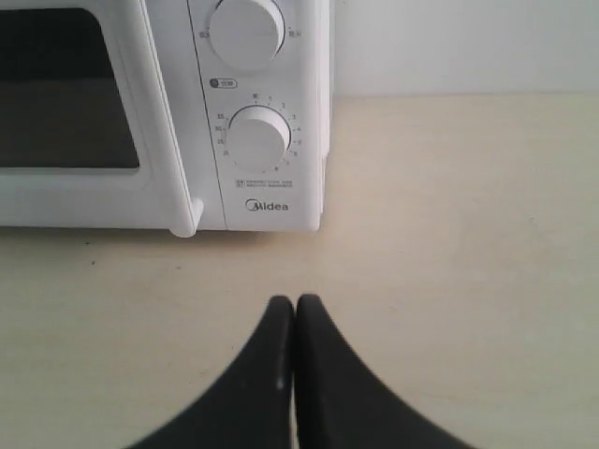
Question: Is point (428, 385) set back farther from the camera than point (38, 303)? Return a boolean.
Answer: false

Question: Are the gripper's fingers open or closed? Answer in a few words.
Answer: The fingers are closed.

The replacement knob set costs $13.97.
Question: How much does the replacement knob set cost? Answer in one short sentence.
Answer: The replacement knob set costs $13.97.

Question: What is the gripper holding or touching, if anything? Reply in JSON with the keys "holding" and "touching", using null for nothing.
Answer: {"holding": null, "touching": null}

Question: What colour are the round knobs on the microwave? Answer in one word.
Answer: White

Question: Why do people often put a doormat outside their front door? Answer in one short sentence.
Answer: It lets people wipe dirt off their shoes before going inside.

